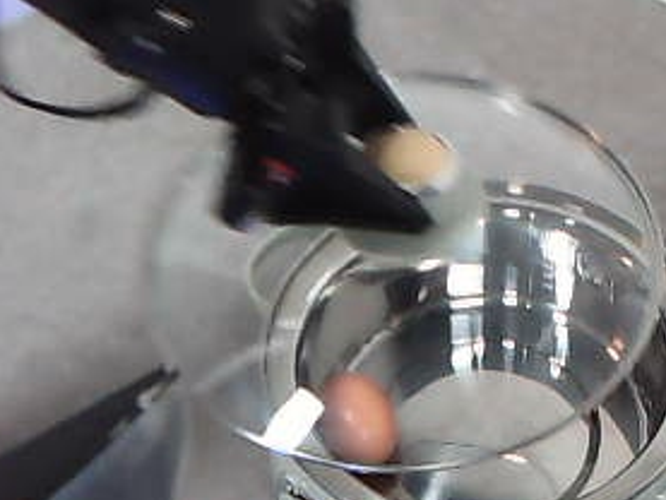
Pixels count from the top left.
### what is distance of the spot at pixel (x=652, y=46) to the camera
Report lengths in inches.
36.3 in or so.

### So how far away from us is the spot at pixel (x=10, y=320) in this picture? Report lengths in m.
0.784 m or so.

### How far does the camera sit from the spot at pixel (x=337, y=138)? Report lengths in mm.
Around 443 mm.

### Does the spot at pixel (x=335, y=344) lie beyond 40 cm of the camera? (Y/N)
Y

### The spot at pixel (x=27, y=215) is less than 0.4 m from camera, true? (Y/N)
N

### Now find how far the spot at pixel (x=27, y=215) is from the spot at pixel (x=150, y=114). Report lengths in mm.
131 mm

